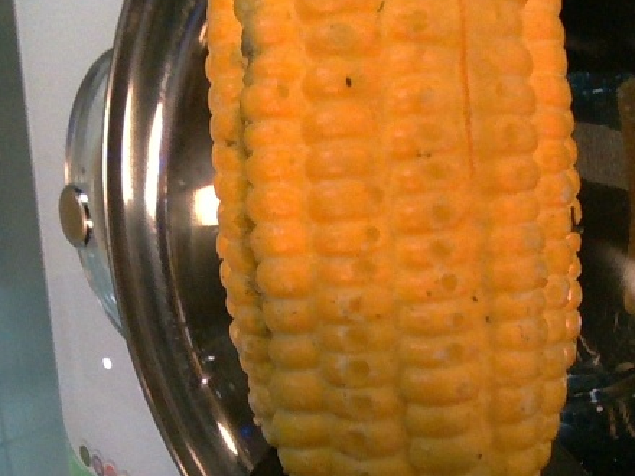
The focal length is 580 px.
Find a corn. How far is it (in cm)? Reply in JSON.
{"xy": [394, 150], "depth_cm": 6.0}
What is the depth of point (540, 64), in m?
0.066
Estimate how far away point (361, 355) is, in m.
0.063
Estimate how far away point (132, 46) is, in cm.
17.6
